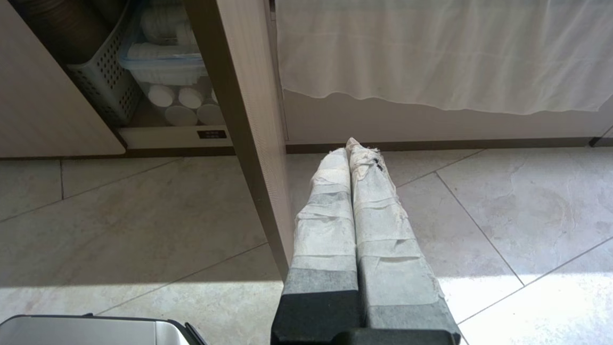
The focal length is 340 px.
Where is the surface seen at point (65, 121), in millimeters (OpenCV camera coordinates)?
(-571, -121, 831)

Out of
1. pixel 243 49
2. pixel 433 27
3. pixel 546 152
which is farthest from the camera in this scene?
pixel 546 152

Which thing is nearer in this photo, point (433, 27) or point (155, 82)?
point (433, 27)

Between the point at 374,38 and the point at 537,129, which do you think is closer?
the point at 374,38

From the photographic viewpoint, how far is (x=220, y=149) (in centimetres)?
97.0

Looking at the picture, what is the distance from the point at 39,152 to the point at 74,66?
0.320 m

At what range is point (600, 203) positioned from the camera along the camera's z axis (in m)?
0.853

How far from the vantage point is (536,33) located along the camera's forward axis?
2.064ft

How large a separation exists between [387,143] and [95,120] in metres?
0.737

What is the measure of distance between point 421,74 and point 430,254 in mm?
414

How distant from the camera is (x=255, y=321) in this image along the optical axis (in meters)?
0.726

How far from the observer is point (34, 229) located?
87.9 cm

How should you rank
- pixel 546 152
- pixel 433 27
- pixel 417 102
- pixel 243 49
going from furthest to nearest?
pixel 546 152, pixel 417 102, pixel 433 27, pixel 243 49

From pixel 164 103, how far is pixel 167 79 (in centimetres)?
8.1

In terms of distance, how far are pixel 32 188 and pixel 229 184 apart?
0.537m

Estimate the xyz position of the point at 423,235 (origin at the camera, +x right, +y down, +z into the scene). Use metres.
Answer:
(0.287, 0.154, 0.826)

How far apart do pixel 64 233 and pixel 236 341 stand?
52.5cm

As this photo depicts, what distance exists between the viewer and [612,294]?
726mm

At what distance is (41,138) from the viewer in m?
0.884

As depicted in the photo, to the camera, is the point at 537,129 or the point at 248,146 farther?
the point at 537,129

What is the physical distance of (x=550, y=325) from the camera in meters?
0.697

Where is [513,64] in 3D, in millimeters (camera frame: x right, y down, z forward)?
(428, -222, 685)

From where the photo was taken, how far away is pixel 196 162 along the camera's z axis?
0.977 meters
